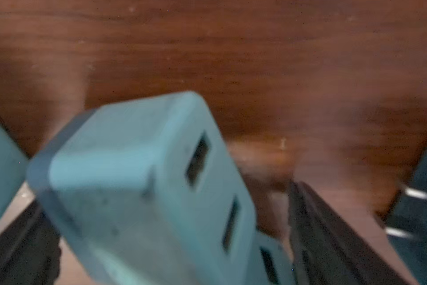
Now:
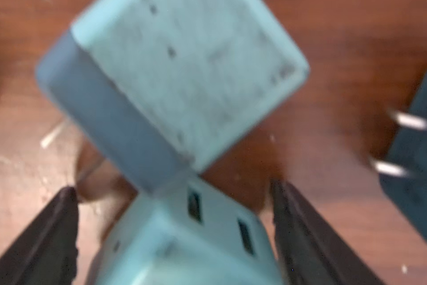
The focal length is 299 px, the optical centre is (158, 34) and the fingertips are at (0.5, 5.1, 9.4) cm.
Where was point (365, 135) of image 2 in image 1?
[375, 189]
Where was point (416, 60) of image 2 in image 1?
[422, 129]
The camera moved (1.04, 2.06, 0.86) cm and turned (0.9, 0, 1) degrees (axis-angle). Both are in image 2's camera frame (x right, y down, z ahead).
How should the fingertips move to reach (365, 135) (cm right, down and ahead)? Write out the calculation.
Match in image 1: (375, 189)
Lens distortion: small
Without the rotation = (375, 189) rotated by (-0.9, 0, -1) degrees = (380, 191)
Parallax in y = 191 - 135 = 56 px
Pixels from centre = 191 - 34 = 157 px
Depth = (focal length * move down - pixels from centre * move ahead) / parallax = (299 * 2.06 - 157 * 0.86) / 56 = (615.94 - 135.02) / 56 = 480.92 / 56 = 8.6 cm
Right of the camera ≈ 5.9 cm
Down from the camera ≈ 2.7 cm
Offset = (right, down, depth) - fingertips = (5.9, 2.7, 8.6) - (0.5, 5.1, 9.4) = (5.4, -2.4, -0.8) cm
Would closing now pinch that exact spot? no
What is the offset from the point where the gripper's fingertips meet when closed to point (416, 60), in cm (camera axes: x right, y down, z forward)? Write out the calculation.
Match in image 1: (422, 129)
Lens distortion: small, but non-square pixels can throw off triangulation
Depth by eye ≈ 8.4 cm
Right of the camera = (x - centre x) * depth / focal length = (416 - 158) * 8.4 / 299 = 7.2 cm
Down from the camera = (y - centre y) * depth / focal length = (60 - 34) * 8.4 / 299 = 0.7 cm
Offset = (right, down, depth) - fingertips = (7.2, 0.7, 8.4) - (0.5, 5.1, 9.4) = (6.7, -4.4, -1.0) cm
Would closing now pinch that exact spot? no
